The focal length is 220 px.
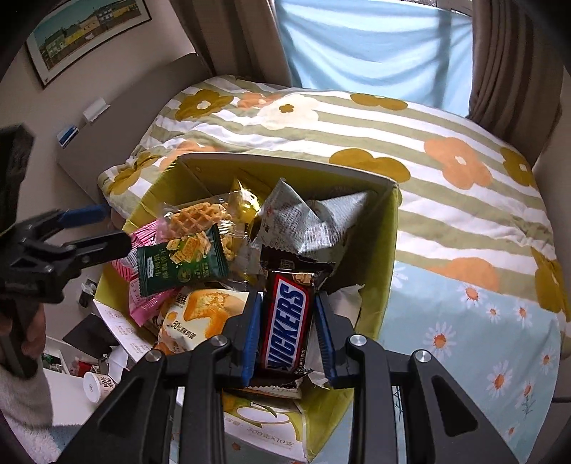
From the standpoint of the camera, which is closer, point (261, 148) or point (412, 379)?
point (412, 379)

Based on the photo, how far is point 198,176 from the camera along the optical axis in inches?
12.62

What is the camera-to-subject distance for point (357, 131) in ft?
2.483

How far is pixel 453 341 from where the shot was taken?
220mm

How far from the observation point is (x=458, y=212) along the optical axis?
20.44 inches

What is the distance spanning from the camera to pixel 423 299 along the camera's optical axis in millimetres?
262

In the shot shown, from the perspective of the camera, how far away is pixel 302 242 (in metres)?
0.191

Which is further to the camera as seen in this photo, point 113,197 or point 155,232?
point 113,197

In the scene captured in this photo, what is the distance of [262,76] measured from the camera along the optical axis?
121.8 centimetres

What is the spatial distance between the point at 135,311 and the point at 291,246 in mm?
185

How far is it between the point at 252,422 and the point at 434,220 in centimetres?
63.9

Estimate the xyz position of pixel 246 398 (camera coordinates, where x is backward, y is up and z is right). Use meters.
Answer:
(-0.171, -0.149, -0.037)

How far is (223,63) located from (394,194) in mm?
1655

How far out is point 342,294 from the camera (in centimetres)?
19.9

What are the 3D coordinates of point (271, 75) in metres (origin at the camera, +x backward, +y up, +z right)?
(-1.190, 1.165, -0.092)

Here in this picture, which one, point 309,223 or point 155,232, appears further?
point 155,232

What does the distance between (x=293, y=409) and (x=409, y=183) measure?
68.3cm
